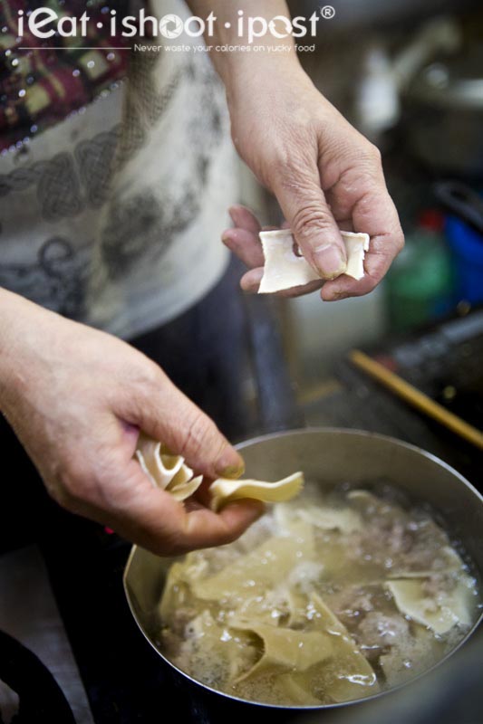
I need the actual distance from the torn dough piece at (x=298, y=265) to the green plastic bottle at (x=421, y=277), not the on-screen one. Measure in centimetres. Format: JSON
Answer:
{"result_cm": 47.0}
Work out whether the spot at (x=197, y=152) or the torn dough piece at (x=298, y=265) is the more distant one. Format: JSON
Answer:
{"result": "spot at (x=197, y=152)"}
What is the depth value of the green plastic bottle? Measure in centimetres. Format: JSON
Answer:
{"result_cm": 93.1}
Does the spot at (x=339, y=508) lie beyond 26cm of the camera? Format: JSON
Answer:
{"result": true}
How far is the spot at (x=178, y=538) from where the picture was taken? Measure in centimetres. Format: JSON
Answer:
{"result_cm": 47.7}
